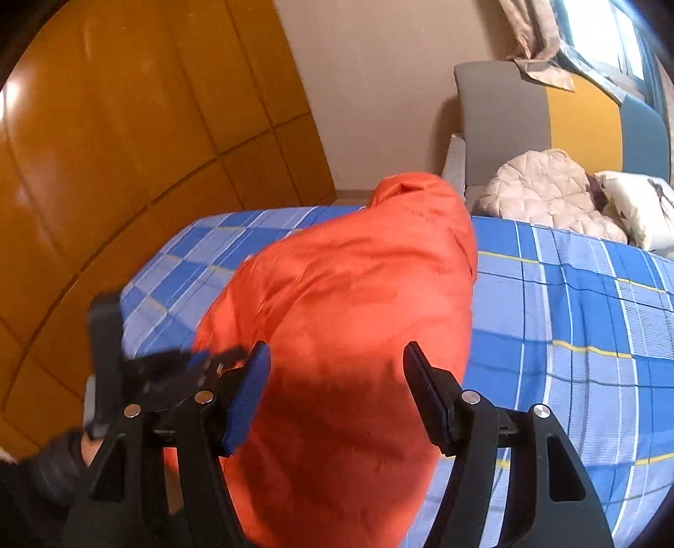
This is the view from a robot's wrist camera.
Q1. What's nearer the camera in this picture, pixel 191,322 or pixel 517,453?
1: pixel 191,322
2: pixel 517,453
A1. 2

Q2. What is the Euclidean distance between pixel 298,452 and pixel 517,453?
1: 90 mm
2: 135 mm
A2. 2

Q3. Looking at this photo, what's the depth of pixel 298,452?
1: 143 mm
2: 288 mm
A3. 1

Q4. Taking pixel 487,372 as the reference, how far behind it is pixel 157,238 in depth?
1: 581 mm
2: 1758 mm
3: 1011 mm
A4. 1

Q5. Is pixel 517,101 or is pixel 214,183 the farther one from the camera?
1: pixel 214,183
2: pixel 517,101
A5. 1

